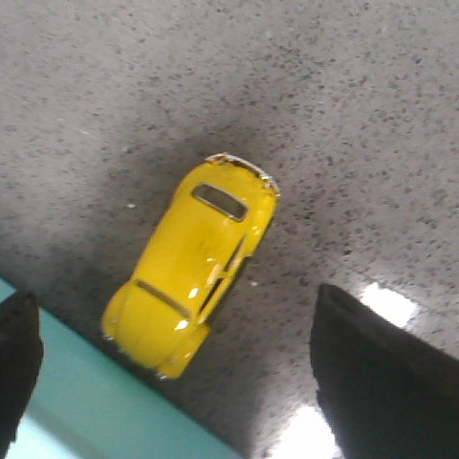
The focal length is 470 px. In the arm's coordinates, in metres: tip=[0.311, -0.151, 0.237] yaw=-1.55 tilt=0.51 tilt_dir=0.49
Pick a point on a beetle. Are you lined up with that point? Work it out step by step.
Beetle: pixel (190, 263)
Going straight down, the gripper lands at: (215, 306)
Gap right in the picture ≈ -0.010 m
Gap up in the picture ≈ 0.019 m
Picture right, in the arm's axes = (cos(yaw), sin(yaw)) = (cos(-1.55), sin(-1.55)) = (0.021, -1.000)
Picture up, in the arm's axes = (-sin(yaw), cos(yaw)) = (1.000, 0.021)
Move = gap right × picture right + gap up × picture up = -0.010 × (0.021, -1.000) + 0.019 × (1.000, 0.021) = (0.019, 0.010) m
New position = tip + move = (0.311, -0.151) + (0.019, 0.010) = (0.330, -0.141) m
Distance to move = √(0.019² + 0.010²) = 0.021 m
Lined up (within 0.02 m)? 0.021 ≥ 0.02, so no
